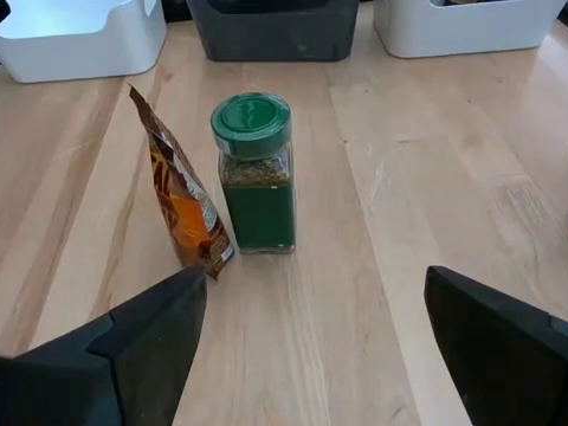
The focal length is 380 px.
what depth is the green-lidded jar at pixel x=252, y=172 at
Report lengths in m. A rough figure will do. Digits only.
0.22
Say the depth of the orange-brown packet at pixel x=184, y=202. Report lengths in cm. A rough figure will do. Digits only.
21
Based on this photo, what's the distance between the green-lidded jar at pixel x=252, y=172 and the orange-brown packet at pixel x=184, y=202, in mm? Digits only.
42
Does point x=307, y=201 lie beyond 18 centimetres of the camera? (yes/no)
Yes.
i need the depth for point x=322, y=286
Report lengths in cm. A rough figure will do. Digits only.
26
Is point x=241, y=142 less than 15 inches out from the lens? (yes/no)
Yes.
